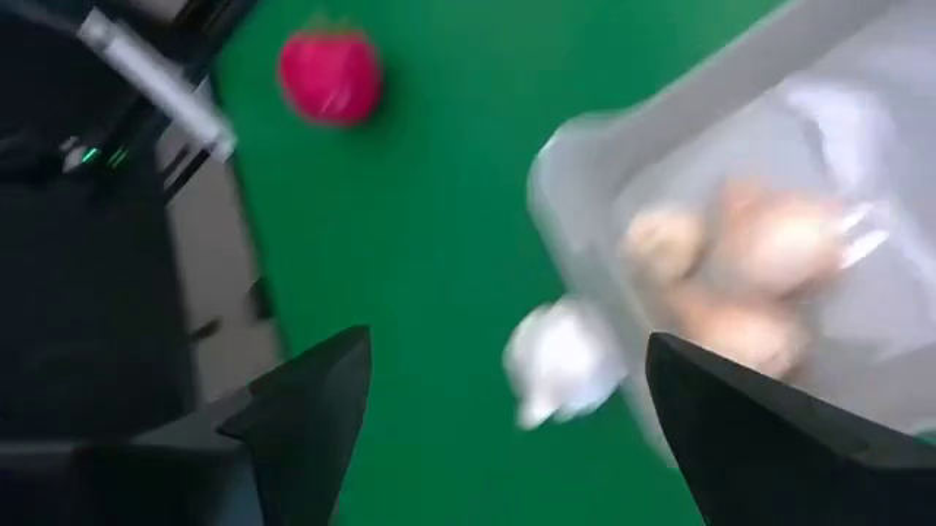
Suppose a light puff of air blows the garlic bulb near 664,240 slightly toward the camera's left. Do the garlic bulb and the red fruit near 329,65 end up further apart or closer together? Answer: closer together
If the picture stays fixed, which way must the frame move to put the garlic bulb in the centre, right or left? Answer: right
A scanner reads this picture one horizontal line at a time, beginning with the bottom line. Which of the red fruit near 329,65 or the garlic bulb does it reach first? Answer: the garlic bulb
